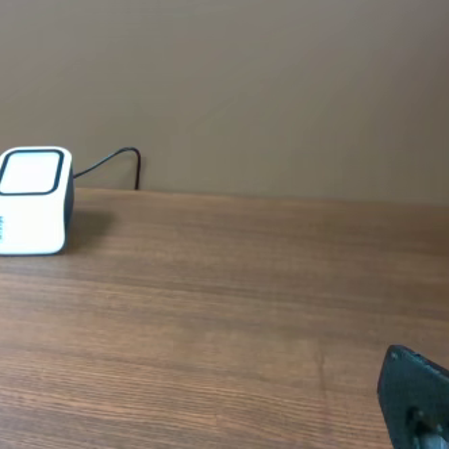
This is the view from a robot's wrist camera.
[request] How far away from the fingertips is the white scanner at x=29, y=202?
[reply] 405 millimeters.
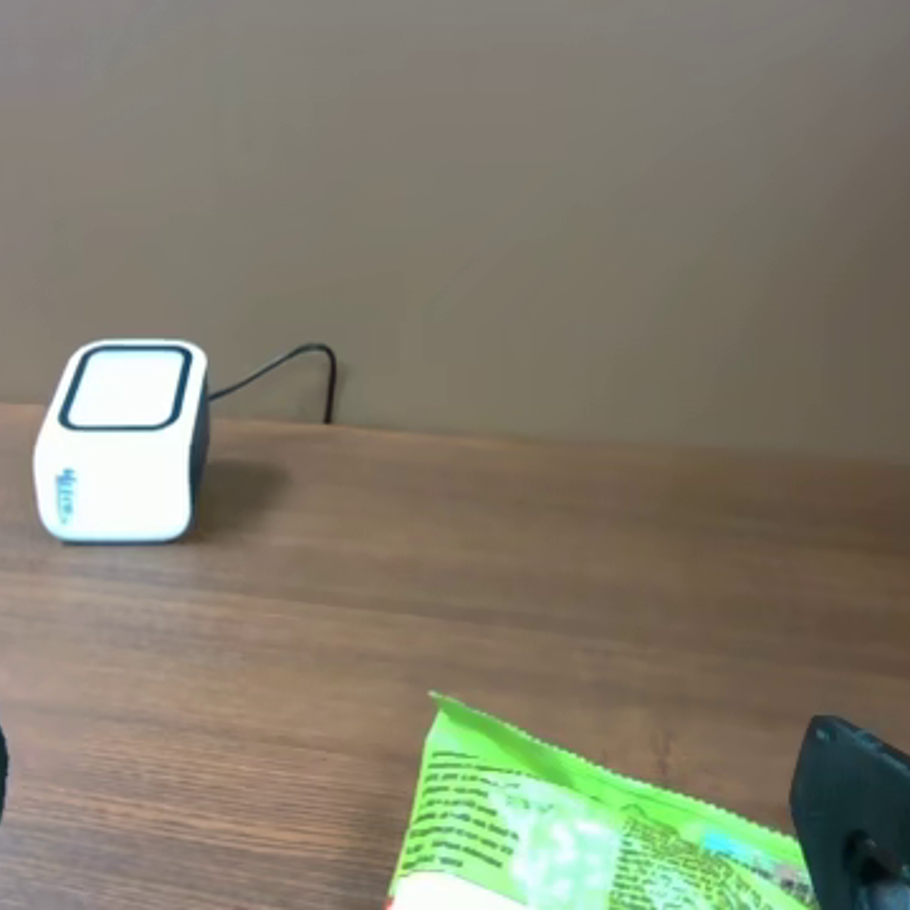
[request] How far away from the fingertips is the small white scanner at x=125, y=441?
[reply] 408 millimeters.
